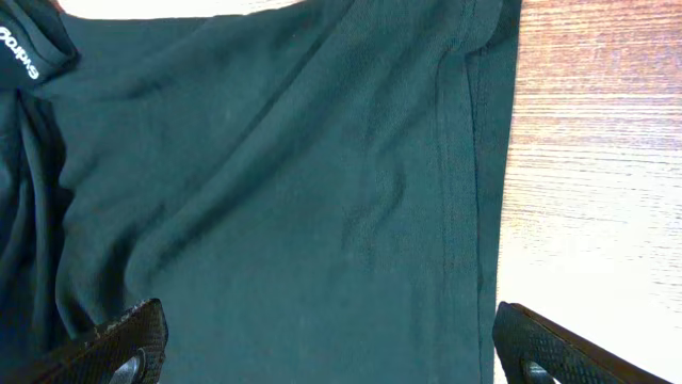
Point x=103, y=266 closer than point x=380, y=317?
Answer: no
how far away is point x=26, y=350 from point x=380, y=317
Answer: 365 mm
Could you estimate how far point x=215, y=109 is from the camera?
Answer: 239 mm
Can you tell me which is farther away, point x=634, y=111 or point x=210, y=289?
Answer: point x=210, y=289
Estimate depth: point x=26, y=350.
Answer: 344 mm
